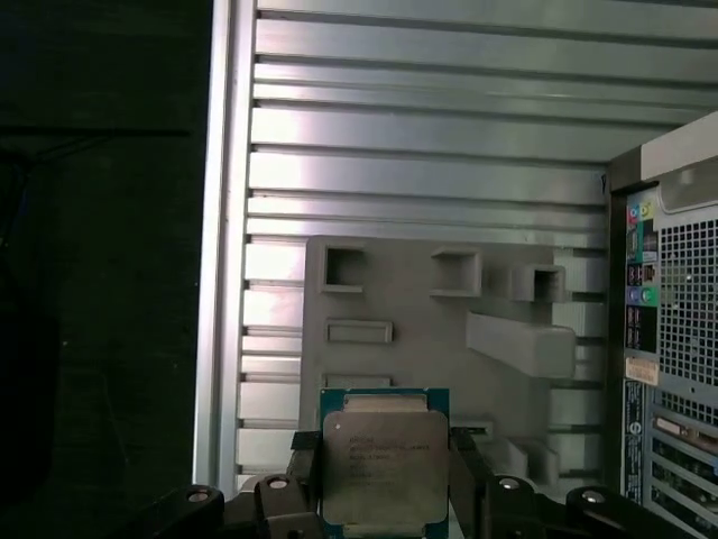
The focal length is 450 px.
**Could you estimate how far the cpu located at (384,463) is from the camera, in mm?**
149 mm.

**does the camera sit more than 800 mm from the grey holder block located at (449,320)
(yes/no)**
No.

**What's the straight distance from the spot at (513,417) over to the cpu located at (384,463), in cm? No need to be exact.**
28 cm.

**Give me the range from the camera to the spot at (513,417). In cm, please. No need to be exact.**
39 cm.

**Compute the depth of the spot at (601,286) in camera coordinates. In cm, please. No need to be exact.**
40 cm.

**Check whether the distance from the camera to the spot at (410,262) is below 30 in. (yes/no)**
Yes.

